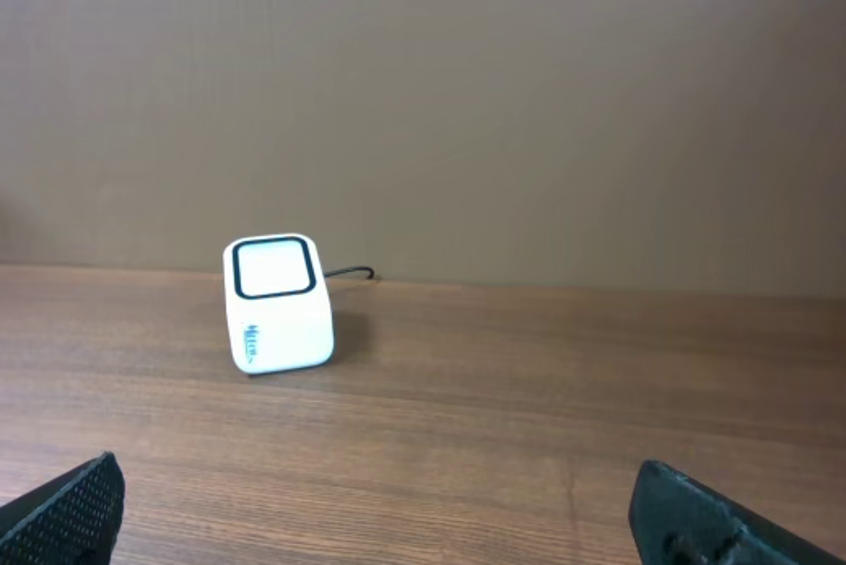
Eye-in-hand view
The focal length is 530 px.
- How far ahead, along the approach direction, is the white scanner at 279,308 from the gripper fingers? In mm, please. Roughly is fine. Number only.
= 342
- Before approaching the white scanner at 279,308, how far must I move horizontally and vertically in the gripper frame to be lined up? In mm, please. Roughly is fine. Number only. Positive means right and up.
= (-88, -134)
